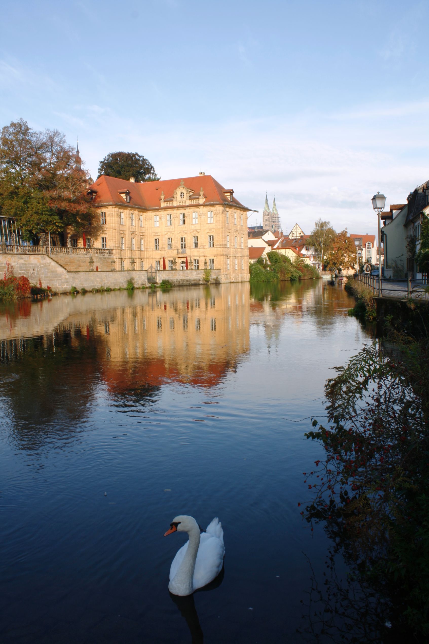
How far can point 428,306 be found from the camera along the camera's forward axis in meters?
11.6

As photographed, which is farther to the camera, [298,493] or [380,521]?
[298,493]

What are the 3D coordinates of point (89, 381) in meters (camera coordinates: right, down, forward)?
(-2.70, 1.28, 10.23)

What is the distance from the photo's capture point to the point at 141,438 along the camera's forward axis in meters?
6.88

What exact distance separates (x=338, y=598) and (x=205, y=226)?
6471 cm

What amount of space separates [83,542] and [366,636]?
8.42ft

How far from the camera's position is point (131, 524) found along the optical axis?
4688mm

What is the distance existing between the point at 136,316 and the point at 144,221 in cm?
4861

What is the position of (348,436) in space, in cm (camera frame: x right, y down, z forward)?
(133, 114, 468)

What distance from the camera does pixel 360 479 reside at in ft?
14.4

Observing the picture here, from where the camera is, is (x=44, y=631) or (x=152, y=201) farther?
(x=152, y=201)

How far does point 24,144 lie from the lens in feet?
149

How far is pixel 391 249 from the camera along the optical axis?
1905 inches

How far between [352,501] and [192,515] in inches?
63.1

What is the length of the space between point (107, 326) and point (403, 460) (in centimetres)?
1611

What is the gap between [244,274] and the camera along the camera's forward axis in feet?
238

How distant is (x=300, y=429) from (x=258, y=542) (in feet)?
9.26

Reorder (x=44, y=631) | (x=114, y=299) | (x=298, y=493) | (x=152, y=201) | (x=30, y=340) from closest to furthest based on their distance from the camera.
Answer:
(x=44, y=631), (x=298, y=493), (x=30, y=340), (x=114, y=299), (x=152, y=201)

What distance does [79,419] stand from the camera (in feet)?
25.6

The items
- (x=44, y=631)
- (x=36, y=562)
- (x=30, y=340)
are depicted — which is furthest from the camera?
(x=30, y=340)

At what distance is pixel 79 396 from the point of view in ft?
29.8

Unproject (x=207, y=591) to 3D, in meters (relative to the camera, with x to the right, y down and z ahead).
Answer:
(-0.05, 2.20, 3.86)
